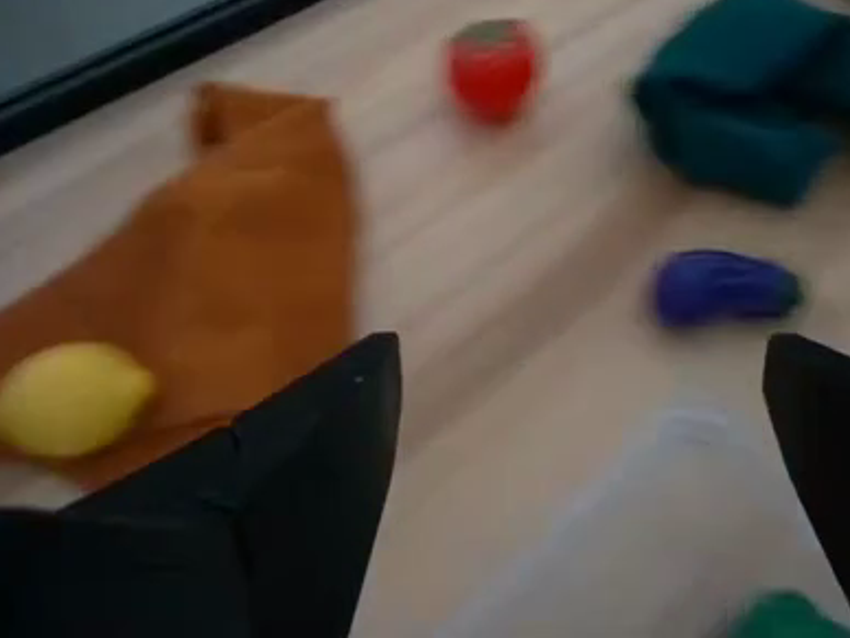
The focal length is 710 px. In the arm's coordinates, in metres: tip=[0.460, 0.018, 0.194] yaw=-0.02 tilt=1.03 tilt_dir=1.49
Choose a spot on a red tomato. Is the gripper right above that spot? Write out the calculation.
Red tomato: pixel (494, 73)
Where the gripper would land: (493, 629)
Offset right in the picture ≈ -0.011 m
Offset up in the picture ≈ 0.253 m
Picture right, in the arm's axes = (cos(yaw), sin(yaw)) = (cos(-0.02), sin(-0.02)) = (1.000, -0.020)
Picture up, in the arm's axes = (-sin(yaw), cos(yaw)) = (0.020, 1.000)
Move = offset right · picture right + offset up · picture up = -0.011 · (1.000, -0.020) + 0.253 · (0.020, 1.000) = (-0.006, 0.253) m
New position = tip + move = (0.460, 0.018) + (-0.006, 0.253) = (0.454, 0.271) m
Distance to move = √((-0.006)² + 0.253²) = 0.253 m
Lined up (within 0.02 m)? 0.253 ≥ 0.02, so no
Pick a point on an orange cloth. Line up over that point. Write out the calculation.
Orange cloth: pixel (233, 266)
Where the gripper would land: (493, 629)
Offset right in the picture ≈ -0.117 m
Offset up in the picture ≈ 0.127 m
Picture right, in the arm's axes = (cos(yaw), sin(yaw)) = (cos(-0.02), sin(-0.02)) = (1.000, -0.020)
Picture up, in the arm's axes = (-sin(yaw), cos(yaw)) = (0.020, 1.000)
Move = offset right · picture right + offset up · picture up = -0.117 · (1.000, -0.020) + 0.127 · (0.020, 1.000) = (-0.114, 0.129) m
New position = tip + move = (0.460, 0.018) + (-0.114, 0.129) = (0.346, 0.147) m
Distance to move = √((-0.114)² + 0.129²) = 0.172 m
Already lined up (within 0.02 m)? 0.172 ≥ 0.02, so no
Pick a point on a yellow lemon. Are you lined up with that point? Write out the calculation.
Yellow lemon: pixel (64, 395)
Where the gripper would land: (493, 629)
Offset right in the picture ≈ -0.165 m
Offset up in the picture ≈ 0.067 m
Picture right, in the arm's axes = (cos(yaw), sin(yaw)) = (cos(-0.02), sin(-0.02)) = (1.000, -0.020)
Picture up, in the arm's axes = (-sin(yaw), cos(yaw)) = (0.020, 1.000)
Move = offset right · picture right + offset up · picture up = -0.165 · (1.000, -0.020) + 0.067 · (0.020, 1.000) = (-0.164, 0.070) m
New position = tip + move = (0.460, 0.018) + (-0.164, 0.070) = (0.296, 0.088) m
Distance to move = √((-0.164)² + 0.070²) = 0.178 m
Lined up (within 0.02 m)? 0.178 ≥ 0.02, so no
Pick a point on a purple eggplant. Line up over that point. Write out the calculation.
Purple eggplant: pixel (726, 288)
Where the gripper would land: (493, 629)
Offset right in the picture ≈ 0.098 m
Offset up in the picture ≈ 0.133 m
Picture right, in the arm's axes = (cos(yaw), sin(yaw)) = (cos(-0.02), sin(-0.02)) = (1.000, -0.020)
Picture up, in the arm's axes = (-sin(yaw), cos(yaw)) = (0.020, 1.000)
Move = offset right · picture right + offset up · picture up = 0.098 · (1.000, -0.020) + 0.133 · (0.020, 1.000) = (0.101, 0.131) m
New position = tip + move = (0.460, 0.018) + (0.101, 0.131) = (0.561, 0.149) m
Distance to move = √(0.101² + 0.131²) = 0.165 m
Already lined up (within 0.02 m)? 0.165 ≥ 0.02, so no
